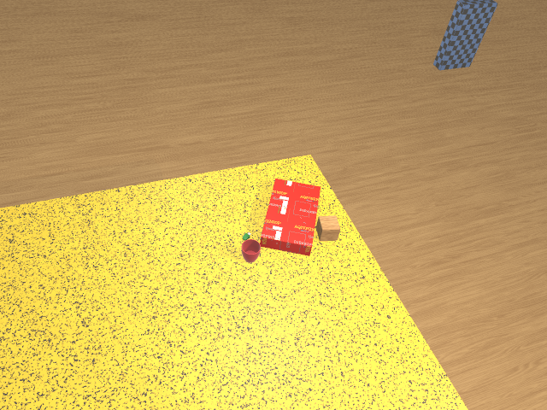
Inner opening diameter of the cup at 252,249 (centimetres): 4.3 cm
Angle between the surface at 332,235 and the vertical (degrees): 0 degrees
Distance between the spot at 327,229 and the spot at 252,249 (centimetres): 19.5 cm
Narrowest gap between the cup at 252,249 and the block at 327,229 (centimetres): 16.5 cm
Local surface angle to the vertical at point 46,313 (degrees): 90 degrees
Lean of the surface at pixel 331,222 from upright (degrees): 90 degrees
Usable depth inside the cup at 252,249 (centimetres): 3.6 cm
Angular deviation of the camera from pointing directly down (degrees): 44 degrees
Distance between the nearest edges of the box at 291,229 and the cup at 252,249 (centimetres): 2.1 cm
